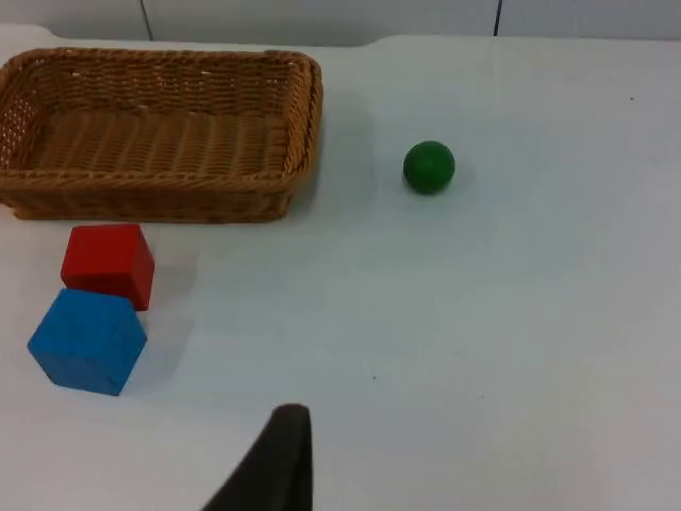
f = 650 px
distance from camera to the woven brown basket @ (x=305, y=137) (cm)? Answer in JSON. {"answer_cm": 52.4}
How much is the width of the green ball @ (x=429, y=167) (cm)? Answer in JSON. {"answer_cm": 4.4}
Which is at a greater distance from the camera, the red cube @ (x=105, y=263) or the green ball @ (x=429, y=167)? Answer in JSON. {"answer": "green ball"}
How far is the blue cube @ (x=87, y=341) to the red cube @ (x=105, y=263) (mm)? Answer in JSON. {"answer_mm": 67}
